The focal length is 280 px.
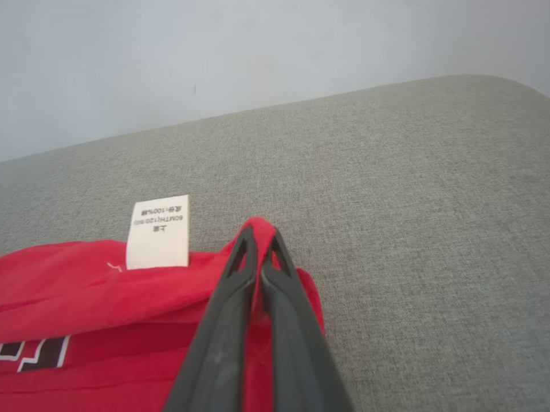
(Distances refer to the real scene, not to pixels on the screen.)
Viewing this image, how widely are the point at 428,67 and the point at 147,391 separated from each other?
1.845 feet

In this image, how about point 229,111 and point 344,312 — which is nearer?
point 344,312

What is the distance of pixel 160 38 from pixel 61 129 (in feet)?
0.95

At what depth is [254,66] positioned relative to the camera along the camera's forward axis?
18.35 inches

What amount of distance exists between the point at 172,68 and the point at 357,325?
1.608ft

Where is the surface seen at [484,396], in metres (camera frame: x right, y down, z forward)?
(0.084, 0.076, 0.110)

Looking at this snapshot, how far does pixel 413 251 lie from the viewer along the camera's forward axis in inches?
6.29

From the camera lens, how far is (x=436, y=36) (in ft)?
1.42

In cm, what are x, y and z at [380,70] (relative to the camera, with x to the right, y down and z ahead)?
(17.7, -23.0, 47.0)

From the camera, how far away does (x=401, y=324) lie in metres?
0.13

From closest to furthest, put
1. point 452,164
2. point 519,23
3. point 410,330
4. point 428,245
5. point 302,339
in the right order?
1. point 302,339
2. point 410,330
3. point 428,245
4. point 452,164
5. point 519,23

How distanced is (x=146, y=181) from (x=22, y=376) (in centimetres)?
15.9

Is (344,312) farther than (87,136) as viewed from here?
No

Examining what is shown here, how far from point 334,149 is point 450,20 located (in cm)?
36.4

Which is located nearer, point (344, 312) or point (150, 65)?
point (344, 312)

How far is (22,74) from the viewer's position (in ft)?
1.53

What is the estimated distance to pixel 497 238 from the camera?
157mm

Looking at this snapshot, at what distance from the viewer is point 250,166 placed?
0.24 meters

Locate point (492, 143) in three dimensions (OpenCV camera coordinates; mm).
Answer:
(172, -49, 220)

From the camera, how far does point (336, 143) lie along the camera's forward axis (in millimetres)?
248

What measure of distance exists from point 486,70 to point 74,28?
26.65 inches

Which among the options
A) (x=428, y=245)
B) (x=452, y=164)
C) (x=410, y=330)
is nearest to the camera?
(x=410, y=330)

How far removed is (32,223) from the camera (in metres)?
0.24
